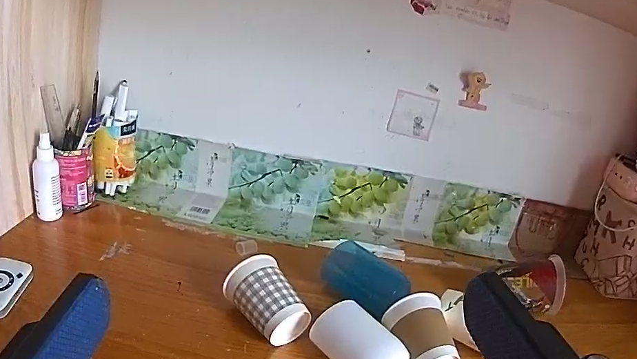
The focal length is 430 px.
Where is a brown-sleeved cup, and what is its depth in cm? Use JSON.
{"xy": [421, 337], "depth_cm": 38.3}
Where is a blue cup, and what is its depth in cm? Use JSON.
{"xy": [365, 277], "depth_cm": 49.0}
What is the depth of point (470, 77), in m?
0.612
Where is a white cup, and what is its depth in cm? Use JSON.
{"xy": [359, 344], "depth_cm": 37.5}
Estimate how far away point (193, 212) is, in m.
0.676
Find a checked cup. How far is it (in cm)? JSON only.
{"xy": [266, 299], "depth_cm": 41.8}
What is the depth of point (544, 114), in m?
0.614
